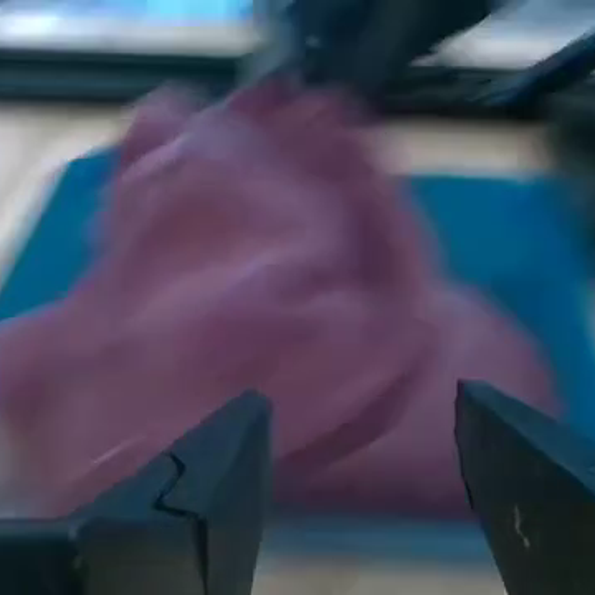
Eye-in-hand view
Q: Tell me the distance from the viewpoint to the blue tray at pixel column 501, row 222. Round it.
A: 29 centimetres
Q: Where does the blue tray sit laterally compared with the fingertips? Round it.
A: Right by 9 centimetres
